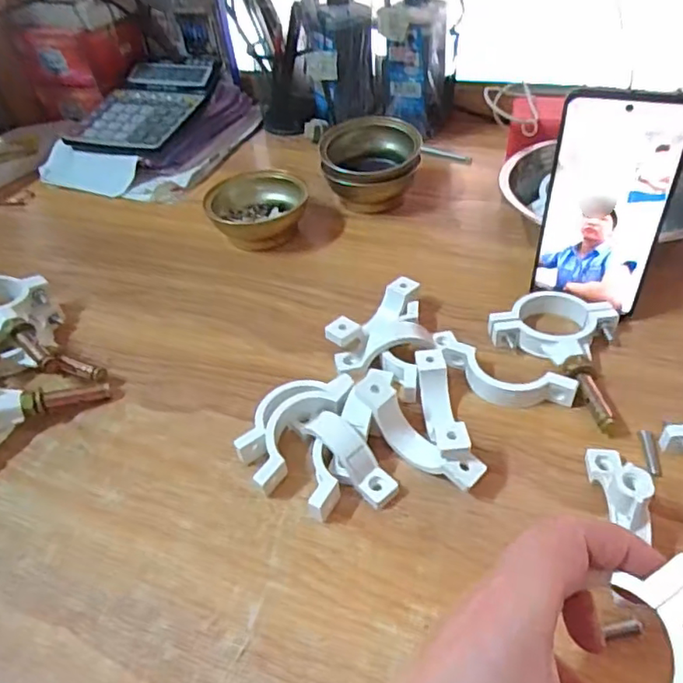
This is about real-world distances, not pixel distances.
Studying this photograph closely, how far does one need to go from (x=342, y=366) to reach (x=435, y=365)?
0.07m

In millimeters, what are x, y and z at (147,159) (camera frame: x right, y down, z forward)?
(-222, -208, 660)

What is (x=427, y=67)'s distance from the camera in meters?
0.64

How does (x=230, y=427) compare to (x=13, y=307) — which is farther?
(x=13, y=307)

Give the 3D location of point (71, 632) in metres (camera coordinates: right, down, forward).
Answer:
(-0.141, 0.152, 0.301)

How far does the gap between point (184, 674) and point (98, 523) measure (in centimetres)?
10.9

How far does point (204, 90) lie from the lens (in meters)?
0.72

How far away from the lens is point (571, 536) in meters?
0.20

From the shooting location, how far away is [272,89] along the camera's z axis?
2.440 feet

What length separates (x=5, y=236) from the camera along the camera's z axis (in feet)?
2.03

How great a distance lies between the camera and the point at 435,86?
65.3 cm

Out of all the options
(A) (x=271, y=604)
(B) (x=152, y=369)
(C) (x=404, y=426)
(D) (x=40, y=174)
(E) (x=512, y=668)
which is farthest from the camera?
(D) (x=40, y=174)

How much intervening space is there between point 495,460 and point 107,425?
26.3cm

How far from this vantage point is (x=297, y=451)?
0.37 meters

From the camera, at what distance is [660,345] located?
0.41 m

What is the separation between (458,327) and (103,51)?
0.62 metres

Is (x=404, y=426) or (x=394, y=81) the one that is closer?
(x=404, y=426)

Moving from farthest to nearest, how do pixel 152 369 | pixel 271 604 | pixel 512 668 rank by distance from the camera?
1. pixel 152 369
2. pixel 271 604
3. pixel 512 668

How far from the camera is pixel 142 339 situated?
0.46m

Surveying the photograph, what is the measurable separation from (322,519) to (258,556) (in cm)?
4.1

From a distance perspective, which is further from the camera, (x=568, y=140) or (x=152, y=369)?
(x=152, y=369)

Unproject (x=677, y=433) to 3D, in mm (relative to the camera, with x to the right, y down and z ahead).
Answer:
(197, 54, 338)

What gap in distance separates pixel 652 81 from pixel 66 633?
718 mm
